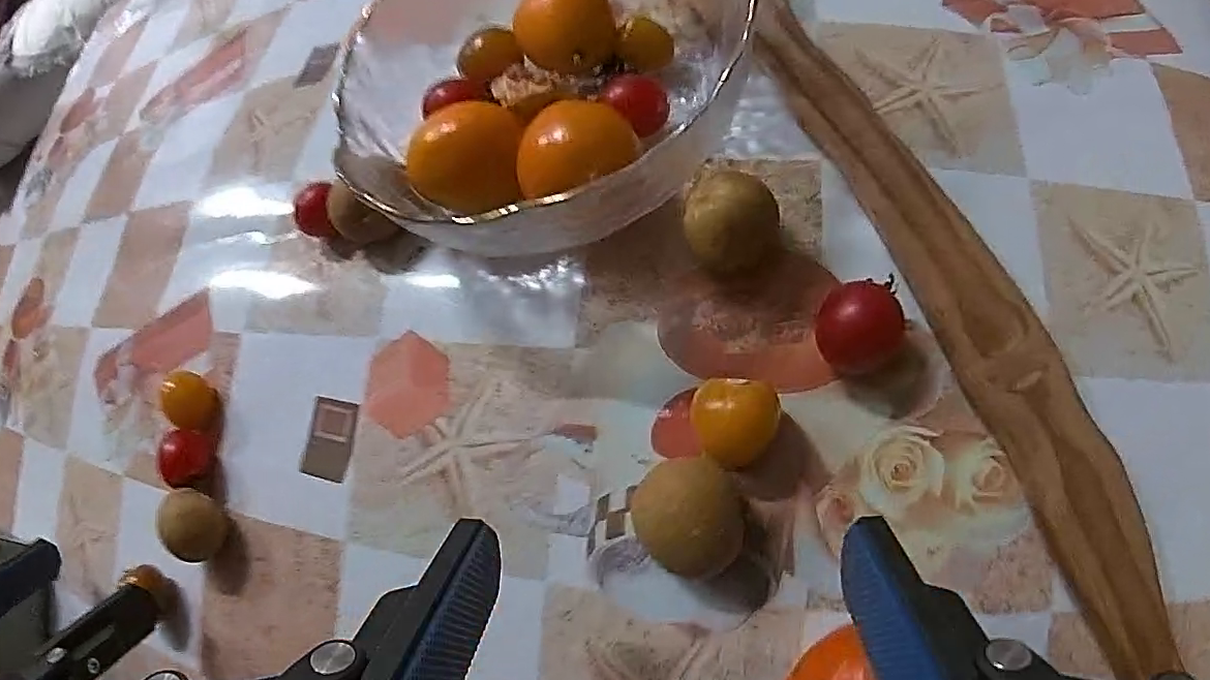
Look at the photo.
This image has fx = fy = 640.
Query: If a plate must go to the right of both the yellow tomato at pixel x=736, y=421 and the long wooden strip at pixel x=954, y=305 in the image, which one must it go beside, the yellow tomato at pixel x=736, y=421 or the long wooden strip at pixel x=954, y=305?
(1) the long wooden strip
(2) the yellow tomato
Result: (1) the long wooden strip
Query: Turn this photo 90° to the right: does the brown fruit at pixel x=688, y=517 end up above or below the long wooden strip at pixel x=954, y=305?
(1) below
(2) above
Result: (2) above
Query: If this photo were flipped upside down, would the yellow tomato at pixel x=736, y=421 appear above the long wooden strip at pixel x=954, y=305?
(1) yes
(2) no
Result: (1) yes
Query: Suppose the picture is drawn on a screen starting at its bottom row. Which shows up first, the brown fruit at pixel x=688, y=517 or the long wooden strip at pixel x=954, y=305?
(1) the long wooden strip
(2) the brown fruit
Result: (2) the brown fruit
